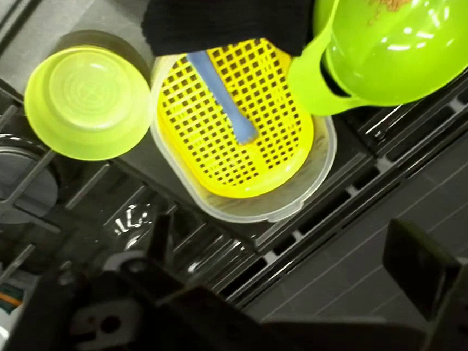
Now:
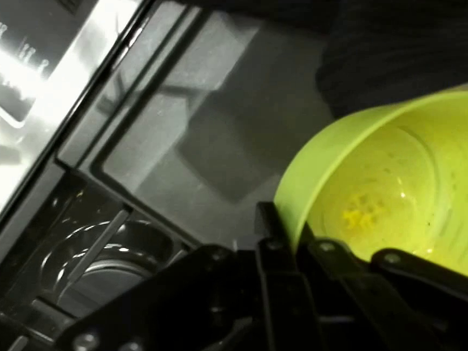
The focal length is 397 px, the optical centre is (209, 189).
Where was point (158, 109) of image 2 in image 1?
[37, 25]
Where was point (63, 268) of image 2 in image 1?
out of view
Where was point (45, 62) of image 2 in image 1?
out of view
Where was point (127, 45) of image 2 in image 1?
out of view
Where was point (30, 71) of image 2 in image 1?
out of view
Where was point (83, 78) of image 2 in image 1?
out of view
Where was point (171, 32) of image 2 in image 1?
out of view
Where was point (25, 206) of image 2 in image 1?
out of view
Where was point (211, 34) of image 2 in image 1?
out of view
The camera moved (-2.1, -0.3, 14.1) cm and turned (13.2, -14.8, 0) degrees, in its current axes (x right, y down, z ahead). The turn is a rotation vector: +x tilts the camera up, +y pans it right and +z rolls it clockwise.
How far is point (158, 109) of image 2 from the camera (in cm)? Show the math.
In image 1: (37, 25)
Lens distortion: small
With the camera's turn undone = (37, 25) rotated by (-13.2, 14.8, 0) degrees = (156, 132)
Disparity in y = 132 − 109 = 23 px
Pixels from centre = 132 − 189 = -57 px
Depth = (focal length × move down − pixels from centre × move ahead) ÷ disparity = (397 × (-0.3) − (-57) × 14.1) ÷ 23 = (-119.1 − (-803.7)) ÷ 23 = 684.6 ÷ 23 = 29.8 cm
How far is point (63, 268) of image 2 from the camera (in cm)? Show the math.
In image 1: out of view, so can't triangulate
Estimated depth ≈ 37.5 cm
